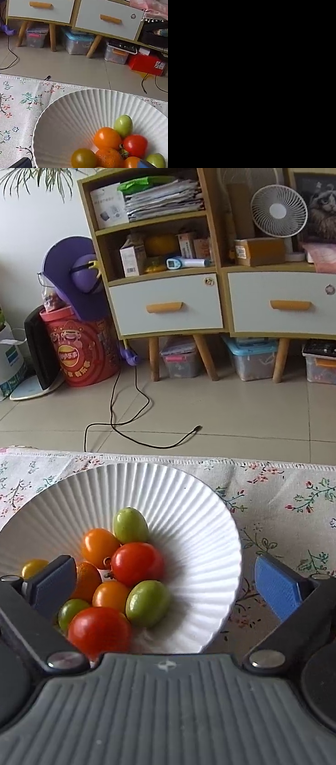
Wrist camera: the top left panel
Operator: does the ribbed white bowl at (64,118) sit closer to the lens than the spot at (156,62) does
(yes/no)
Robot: yes
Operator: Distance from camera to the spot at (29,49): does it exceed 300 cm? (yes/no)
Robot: no
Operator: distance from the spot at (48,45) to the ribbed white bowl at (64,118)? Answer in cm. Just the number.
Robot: 103.3
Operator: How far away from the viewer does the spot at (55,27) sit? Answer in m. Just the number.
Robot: 1.122
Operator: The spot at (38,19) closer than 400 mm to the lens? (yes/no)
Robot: no
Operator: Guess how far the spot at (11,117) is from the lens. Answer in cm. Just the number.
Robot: 26.7
